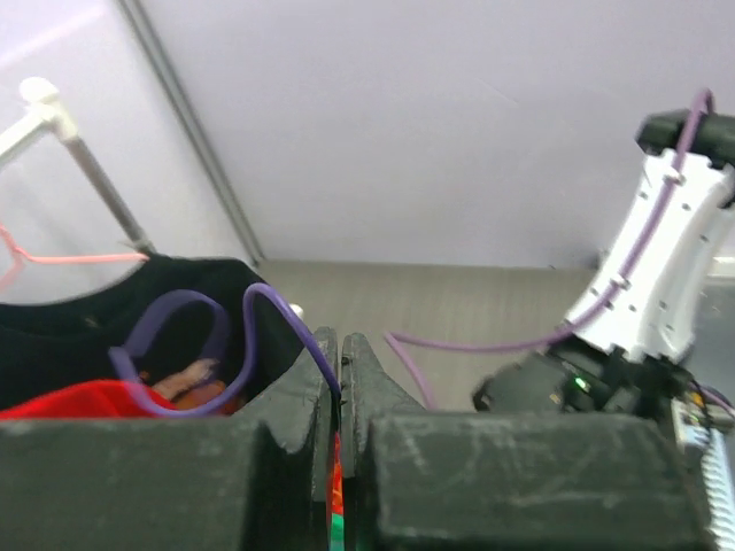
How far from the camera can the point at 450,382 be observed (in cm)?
79.4

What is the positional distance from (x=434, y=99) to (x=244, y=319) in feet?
1.535

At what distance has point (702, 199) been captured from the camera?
0.415 meters

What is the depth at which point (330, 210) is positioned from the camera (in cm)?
101.0

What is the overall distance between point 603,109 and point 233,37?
23.14 inches

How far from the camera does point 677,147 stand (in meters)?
0.428

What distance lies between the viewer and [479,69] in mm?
740

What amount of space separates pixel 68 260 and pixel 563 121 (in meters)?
0.770

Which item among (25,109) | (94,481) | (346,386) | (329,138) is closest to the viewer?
(94,481)

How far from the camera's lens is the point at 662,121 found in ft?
1.425

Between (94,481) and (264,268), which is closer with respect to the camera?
(94,481)

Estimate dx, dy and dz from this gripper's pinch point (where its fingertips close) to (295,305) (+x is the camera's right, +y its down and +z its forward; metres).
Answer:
(-0.138, 0.043, 0.859)

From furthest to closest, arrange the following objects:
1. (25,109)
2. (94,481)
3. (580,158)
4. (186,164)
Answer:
(186,164) → (580,158) → (25,109) → (94,481)

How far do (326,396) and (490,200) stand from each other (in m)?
0.843

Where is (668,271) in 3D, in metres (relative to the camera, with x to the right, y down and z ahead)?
(0.255, -0.003, 0.430)

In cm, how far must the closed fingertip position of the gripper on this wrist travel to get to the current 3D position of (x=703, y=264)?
49.5

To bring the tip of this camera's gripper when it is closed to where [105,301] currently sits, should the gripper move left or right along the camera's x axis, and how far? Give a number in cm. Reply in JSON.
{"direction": "left", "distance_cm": 28.6}

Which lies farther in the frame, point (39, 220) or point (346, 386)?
point (39, 220)

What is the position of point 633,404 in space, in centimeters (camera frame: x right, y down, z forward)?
(22.8, 11.1, 43.4)

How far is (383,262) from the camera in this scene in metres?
1.052

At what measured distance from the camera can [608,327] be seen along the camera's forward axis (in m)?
0.442

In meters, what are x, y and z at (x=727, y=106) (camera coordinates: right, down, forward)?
(0.483, -0.228, 0.685)

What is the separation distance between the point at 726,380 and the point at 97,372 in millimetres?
820

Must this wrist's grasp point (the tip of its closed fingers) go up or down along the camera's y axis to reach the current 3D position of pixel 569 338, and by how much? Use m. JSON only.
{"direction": "down", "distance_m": 0.039}

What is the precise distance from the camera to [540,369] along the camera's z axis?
15.70 inches

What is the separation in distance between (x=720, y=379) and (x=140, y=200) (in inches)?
36.94
